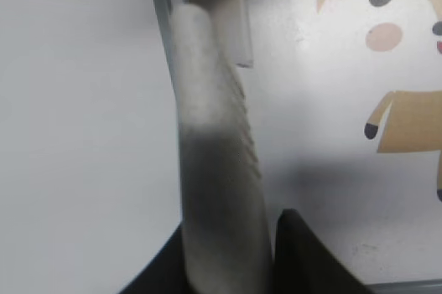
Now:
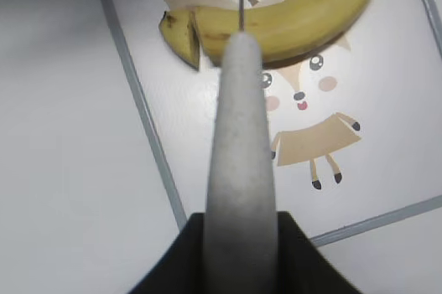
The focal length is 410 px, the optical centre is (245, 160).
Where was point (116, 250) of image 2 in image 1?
[117, 234]
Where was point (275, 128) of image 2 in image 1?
[386, 83]
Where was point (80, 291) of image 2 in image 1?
[70, 277]
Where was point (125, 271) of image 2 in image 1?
[127, 265]
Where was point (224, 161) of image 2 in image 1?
moved
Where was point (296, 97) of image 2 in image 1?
[438, 29]
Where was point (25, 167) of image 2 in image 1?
[7, 98]
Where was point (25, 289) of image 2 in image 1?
[8, 259]
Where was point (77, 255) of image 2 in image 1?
[69, 230]
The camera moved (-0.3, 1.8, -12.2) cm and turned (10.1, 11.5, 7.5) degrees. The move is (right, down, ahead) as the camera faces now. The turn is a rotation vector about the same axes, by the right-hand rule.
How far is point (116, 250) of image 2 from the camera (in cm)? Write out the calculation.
Same point in image 1: (117, 234)
Lens distortion: small
Without the rotation = (117, 234) rotated by (-10.1, -11.5, -7.5) degrees = (27, 347)
Parallax in y = 347 - 250 = 97 px
Pixels from centre = 347 - 160 = 187 px
Depth = (focal length · move down - pixels from centre · move ahead) / parallax = (410 · 1.8 - 187 · (-12.2)) / 97 = (738 - (-2281.4)) / 97 = 3019.4 / 97 = 31.1 cm
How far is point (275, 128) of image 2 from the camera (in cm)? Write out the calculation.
Same point in image 1: (386, 83)
Lens distortion: small
Without the rotation = (386, 83) rotated by (-10.1, -11.5, -7.5) degrees = (291, 147)
Parallax in y = 147 - 128 = 19 px
Pixels from centre = 147 - 160 = -13 px
Depth = (focal length · move down - pixels from centre · move ahead) / parallax = (410 · 1.8 - (-13) · (-12.2)) / 19 = (738 - 158.6) / 19 = 579.4 / 19 = 30.5 cm
